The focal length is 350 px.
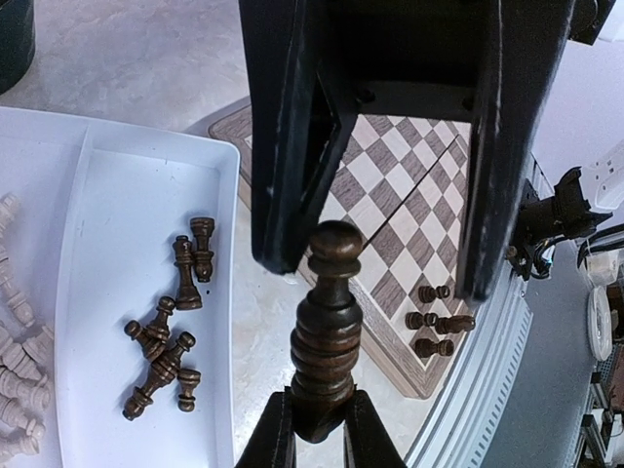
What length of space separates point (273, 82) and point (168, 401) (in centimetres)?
20.5

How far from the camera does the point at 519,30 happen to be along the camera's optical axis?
0.050 metres

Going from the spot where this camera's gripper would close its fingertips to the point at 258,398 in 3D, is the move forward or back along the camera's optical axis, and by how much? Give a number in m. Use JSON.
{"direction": "forward", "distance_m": 0.131}

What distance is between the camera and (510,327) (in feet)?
1.329

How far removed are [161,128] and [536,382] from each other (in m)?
0.581

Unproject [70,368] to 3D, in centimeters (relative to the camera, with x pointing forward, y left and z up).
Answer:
(16.4, 14.9, -8.2)

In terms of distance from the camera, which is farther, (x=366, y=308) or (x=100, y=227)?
(x=366, y=308)

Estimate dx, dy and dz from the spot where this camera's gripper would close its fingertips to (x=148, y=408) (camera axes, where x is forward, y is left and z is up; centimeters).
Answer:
(8.9, 10.6, -6.0)

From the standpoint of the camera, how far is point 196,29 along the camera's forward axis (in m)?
0.273

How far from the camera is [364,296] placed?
0.261 m

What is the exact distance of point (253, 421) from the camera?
21.8 centimetres

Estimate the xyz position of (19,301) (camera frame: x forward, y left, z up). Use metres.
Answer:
(0.149, 0.173, -0.040)

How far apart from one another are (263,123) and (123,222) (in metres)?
0.178

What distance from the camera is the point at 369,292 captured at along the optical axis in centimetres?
26.4

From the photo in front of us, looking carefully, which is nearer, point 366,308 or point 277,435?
point 277,435

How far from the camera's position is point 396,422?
10.96 inches

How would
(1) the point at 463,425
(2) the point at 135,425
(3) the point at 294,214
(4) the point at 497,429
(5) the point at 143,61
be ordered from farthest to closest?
(4) the point at 497,429 > (1) the point at 463,425 > (5) the point at 143,61 > (2) the point at 135,425 > (3) the point at 294,214

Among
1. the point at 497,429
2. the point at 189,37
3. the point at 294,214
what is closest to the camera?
the point at 294,214

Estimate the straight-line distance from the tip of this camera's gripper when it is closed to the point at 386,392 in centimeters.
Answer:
21.7

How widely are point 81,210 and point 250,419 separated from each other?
0.184m

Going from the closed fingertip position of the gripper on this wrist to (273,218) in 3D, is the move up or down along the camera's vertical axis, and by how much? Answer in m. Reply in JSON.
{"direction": "up", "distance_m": 0.054}

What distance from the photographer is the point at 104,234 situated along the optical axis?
197 millimetres

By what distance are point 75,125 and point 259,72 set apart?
17.8 cm

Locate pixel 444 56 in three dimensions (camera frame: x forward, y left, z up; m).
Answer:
(0.086, -0.038, 0.052)

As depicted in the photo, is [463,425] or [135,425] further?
[463,425]

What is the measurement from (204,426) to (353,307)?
0.184 meters

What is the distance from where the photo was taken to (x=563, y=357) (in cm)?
48.9
